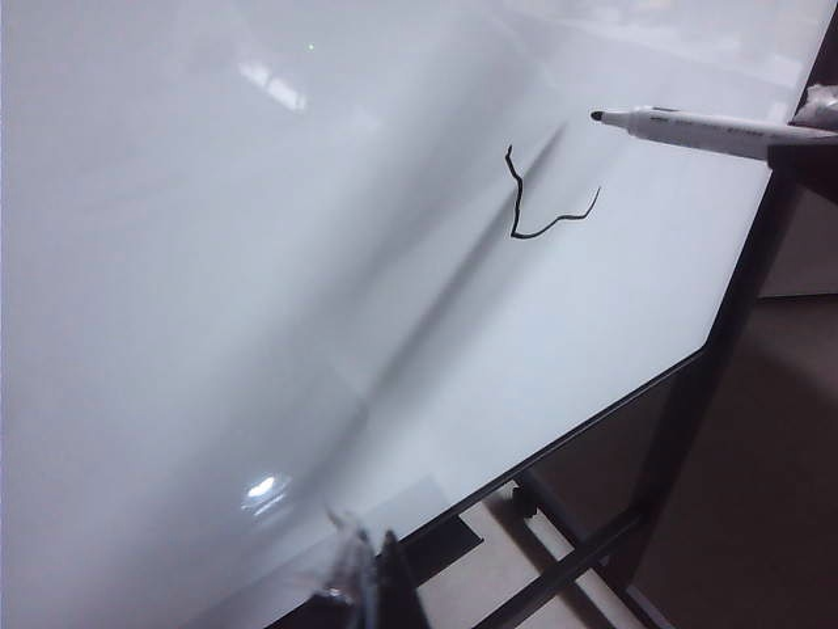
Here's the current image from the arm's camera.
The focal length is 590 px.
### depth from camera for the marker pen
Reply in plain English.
Relative to the camera, the marker pen sits at a depth of 24.8 cm.

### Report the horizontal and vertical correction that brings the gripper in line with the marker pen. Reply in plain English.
The alignment correction needed for the marker pen in the tool frame is 13.4 cm to the right and 2.4 cm up.

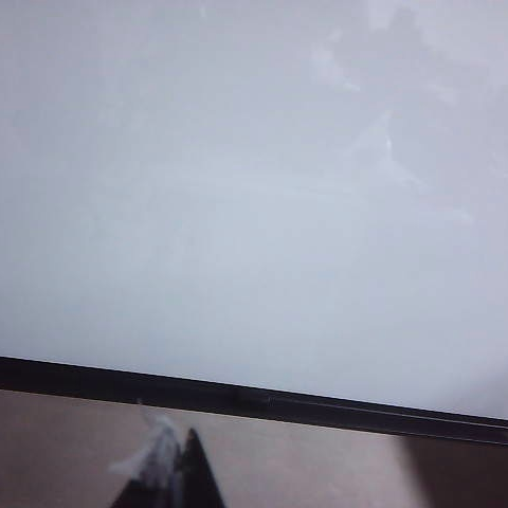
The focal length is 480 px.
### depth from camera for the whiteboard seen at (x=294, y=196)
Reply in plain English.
Relative to the camera, the whiteboard sits at a depth of 40.7 cm.

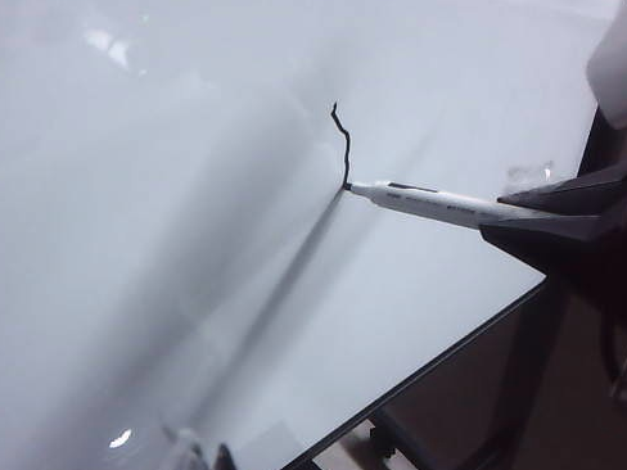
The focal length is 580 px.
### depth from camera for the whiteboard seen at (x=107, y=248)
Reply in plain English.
Relative to the camera, the whiteboard sits at a depth of 26.5 cm.

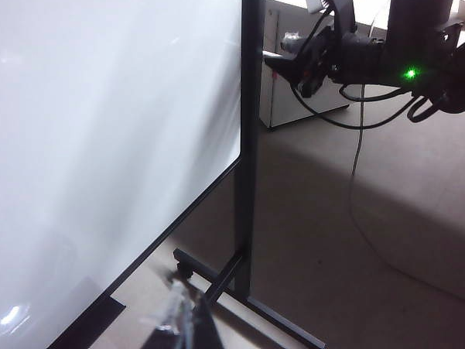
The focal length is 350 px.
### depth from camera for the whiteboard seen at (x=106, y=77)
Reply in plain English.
Relative to the camera, the whiteboard sits at a depth of 32.7 cm.

